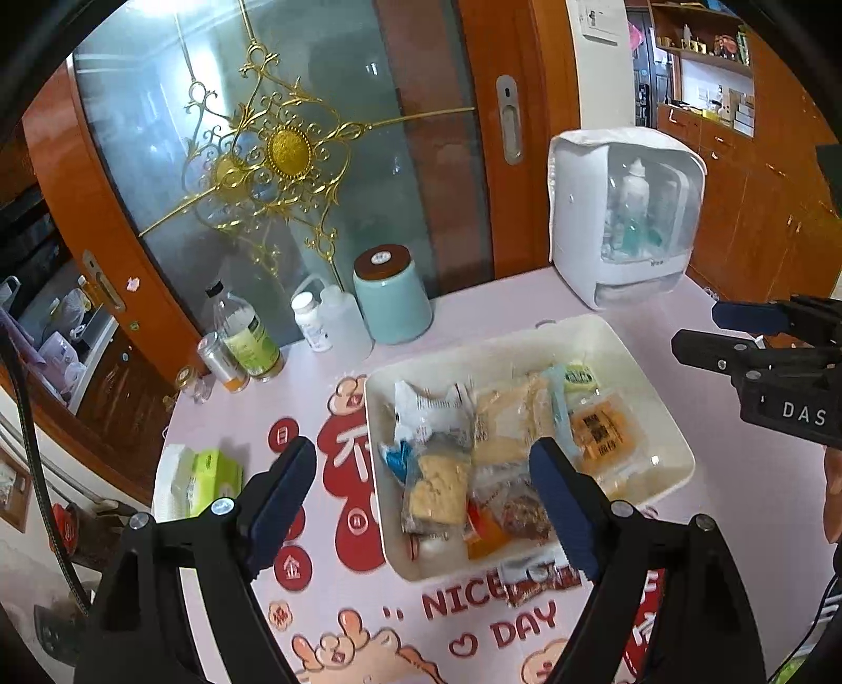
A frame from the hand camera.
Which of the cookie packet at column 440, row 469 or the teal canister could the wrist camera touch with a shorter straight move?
The cookie packet.
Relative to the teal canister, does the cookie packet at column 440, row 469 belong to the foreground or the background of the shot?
The foreground.
